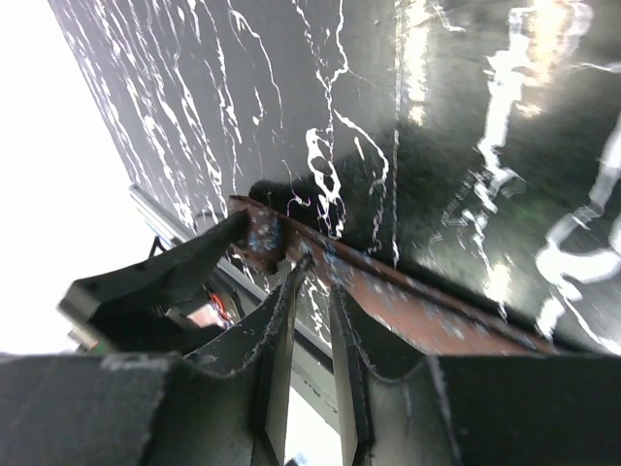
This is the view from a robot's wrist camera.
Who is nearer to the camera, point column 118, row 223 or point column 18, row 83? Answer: point column 18, row 83
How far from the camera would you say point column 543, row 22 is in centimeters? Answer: 10.3 centimetres
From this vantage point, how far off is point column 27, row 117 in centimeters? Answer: 58.5 centimetres
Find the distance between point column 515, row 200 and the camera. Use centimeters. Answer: 13.4 centimetres
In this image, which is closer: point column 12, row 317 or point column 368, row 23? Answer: point column 368, row 23
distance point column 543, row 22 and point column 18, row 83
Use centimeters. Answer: 70.3 centimetres
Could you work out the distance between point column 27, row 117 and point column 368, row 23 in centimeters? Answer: 65.0 centimetres
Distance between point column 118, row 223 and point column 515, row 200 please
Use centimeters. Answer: 76.6 centimetres
